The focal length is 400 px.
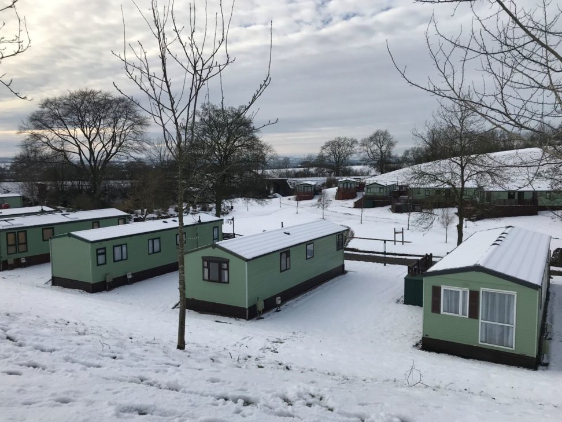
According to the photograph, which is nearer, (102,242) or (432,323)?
(432,323)

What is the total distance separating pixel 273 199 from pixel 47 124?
109ft

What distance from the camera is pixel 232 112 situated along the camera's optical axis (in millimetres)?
32086

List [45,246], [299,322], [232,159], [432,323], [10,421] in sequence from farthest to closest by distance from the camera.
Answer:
1. [232,159]
2. [45,246]
3. [299,322]
4. [432,323]
5. [10,421]

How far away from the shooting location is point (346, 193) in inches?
2350

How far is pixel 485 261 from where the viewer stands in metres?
12.6

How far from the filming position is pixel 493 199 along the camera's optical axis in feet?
142

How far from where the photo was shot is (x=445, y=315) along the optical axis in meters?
12.5

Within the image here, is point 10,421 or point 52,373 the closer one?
point 10,421

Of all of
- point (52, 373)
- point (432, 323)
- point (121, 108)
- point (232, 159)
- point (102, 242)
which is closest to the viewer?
point (52, 373)

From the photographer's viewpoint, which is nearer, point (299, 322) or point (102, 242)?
point (299, 322)

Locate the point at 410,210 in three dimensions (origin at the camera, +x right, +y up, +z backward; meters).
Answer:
(14.72, 0.06, -45.68)

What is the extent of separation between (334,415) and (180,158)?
5.98m

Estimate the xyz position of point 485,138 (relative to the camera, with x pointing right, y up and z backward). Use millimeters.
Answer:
(3391, 1208, -6674)

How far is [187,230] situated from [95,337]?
15712mm

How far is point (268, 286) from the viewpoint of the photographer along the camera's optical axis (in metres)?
17.0

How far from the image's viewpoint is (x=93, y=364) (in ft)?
24.3

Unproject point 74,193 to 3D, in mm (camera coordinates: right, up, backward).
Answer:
(-26718, 2313, -52607)

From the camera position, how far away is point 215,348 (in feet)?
36.8

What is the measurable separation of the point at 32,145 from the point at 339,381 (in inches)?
1689

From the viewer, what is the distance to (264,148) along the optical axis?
131 ft

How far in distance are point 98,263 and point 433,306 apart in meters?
15.8

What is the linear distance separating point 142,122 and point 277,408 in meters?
42.4
